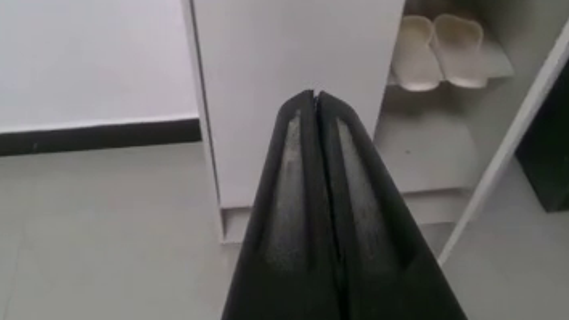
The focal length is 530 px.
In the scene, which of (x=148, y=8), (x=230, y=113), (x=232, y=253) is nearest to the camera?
(x=230, y=113)

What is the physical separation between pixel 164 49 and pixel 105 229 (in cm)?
44.0

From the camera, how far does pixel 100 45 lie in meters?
1.088

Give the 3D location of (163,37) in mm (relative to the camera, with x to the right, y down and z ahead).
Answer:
(-258, -258, 1092)

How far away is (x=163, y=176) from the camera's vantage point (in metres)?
1.309

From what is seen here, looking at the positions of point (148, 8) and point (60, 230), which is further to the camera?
point (60, 230)

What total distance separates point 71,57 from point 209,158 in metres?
0.431

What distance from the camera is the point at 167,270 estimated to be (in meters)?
1.174

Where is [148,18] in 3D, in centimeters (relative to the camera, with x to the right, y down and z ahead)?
(-27.7, -28.7, 104.6)

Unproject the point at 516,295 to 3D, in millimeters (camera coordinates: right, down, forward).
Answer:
(505, 293, 1178)

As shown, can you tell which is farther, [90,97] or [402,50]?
[90,97]

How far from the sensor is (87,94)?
3.914 ft

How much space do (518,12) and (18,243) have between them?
115.2 centimetres

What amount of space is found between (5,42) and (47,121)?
24.1 centimetres

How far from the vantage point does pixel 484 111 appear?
1.113 m

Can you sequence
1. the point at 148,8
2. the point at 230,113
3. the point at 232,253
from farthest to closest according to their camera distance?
the point at 232,253 → the point at 148,8 → the point at 230,113

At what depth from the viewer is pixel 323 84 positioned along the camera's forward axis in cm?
81.0

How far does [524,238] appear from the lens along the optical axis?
1257mm

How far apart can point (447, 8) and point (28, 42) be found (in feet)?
2.819

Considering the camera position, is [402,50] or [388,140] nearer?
[402,50]

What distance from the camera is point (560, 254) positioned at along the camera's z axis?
1.235 m

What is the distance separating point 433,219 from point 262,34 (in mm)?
721

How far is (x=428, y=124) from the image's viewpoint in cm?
122.2
